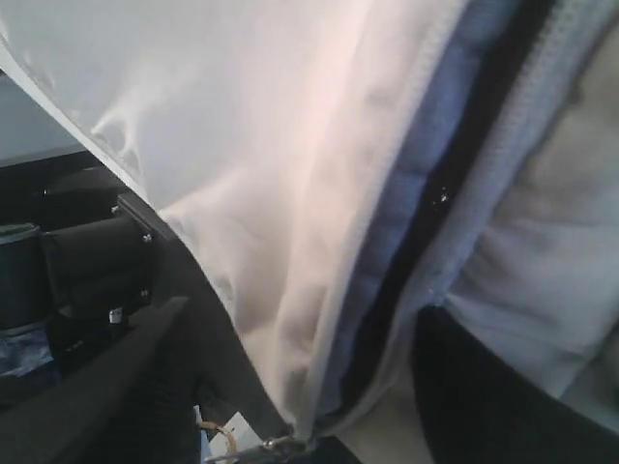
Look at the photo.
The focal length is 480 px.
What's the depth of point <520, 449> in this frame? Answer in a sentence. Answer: Point <520, 449> lies at roughly 6.7 cm from the camera.
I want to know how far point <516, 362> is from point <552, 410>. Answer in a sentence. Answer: As the crow flies, point <516, 362> to point <552, 410> is 3.5 cm.
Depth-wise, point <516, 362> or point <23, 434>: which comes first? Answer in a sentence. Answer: Comparing point <516, 362> and point <23, 434>, the smaller distance from the camera belongs to point <23, 434>.
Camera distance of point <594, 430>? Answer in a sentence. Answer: The depth of point <594, 430> is 7.1 cm.
